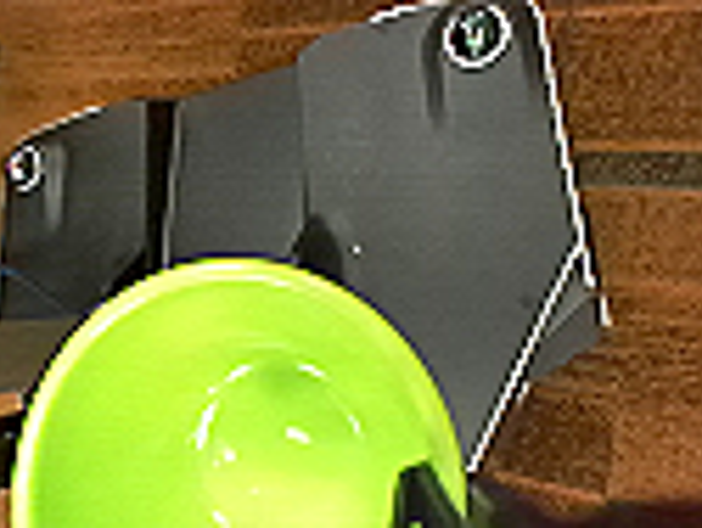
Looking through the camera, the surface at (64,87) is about 987 mm away.
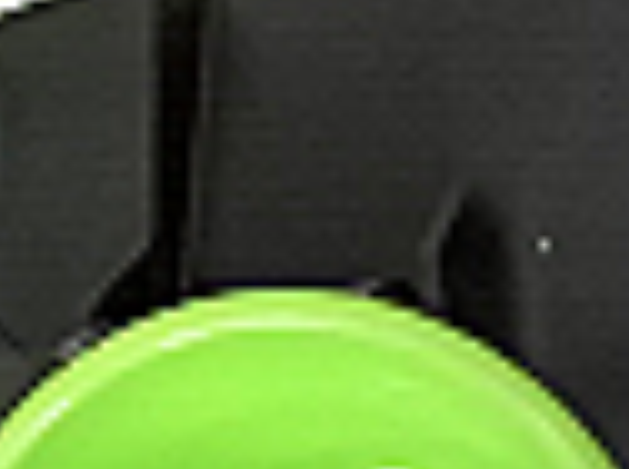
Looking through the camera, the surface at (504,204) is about 437 mm away.
